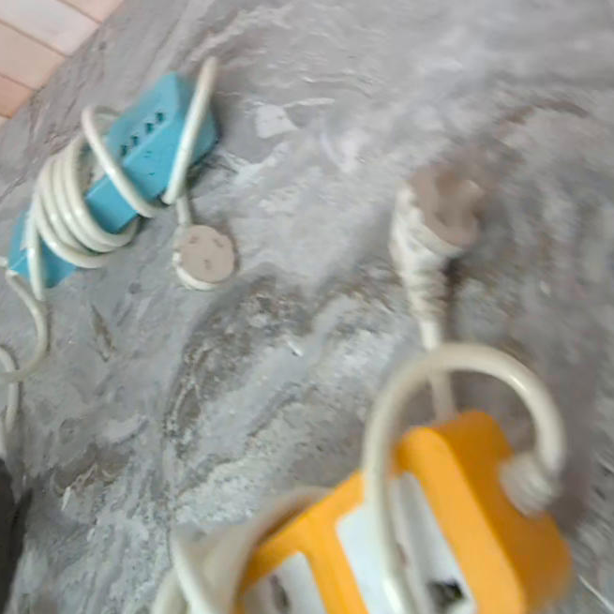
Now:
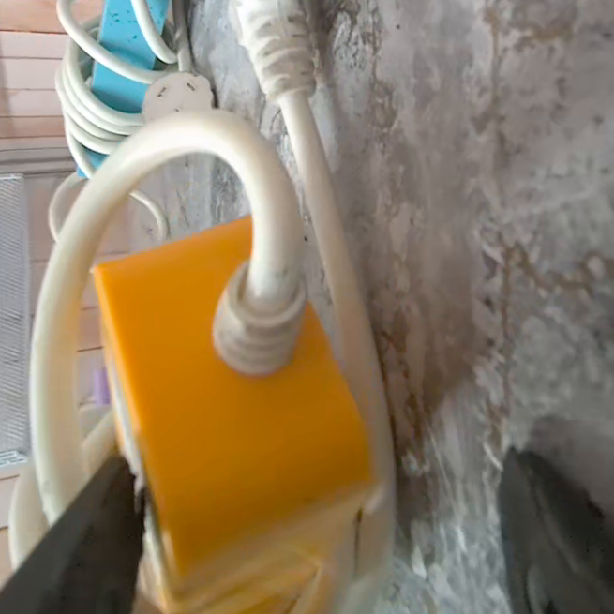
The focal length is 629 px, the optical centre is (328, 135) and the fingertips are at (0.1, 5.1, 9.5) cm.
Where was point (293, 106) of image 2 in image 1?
[435, 329]
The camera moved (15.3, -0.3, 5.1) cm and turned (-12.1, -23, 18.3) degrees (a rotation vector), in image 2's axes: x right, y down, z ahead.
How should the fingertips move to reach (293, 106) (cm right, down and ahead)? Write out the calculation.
Same point in image 1: (435, 329)
Lens distortion: small
With the camera's turn undone = (435, 329) rotated by (12.1, 23, -18.3) degrees = (763, 120)
Shift in x = 763 − 293 = 470 px
Pixels from centre = 763 − 328 = 435 px
Depth = (focal length × move right − pixels from centre × move ahead) / shift = (629 × 15.3 − 435 × 5.1) / 470 = (9623.7 − 2218.5) / 470 = 7405.2 / 470 = 15.8 cm
Right of the camera = (x − centre x) × depth / focal length = (293 − 328) × 15.8 / 629 = -0.9 cm
Down from the camera = (y − centre y) × depth / focal length = (106 − 135) × 15.8 / 629 = -0.7 cm
From the fingertips = (right, down, depth) − fingertips = (-0.9, -0.7, 15.8) − (0.1, 5.1, 9.5) = (-1.0, -5.8, 6.3) cm
Would the fingertips close on that exact spot? no
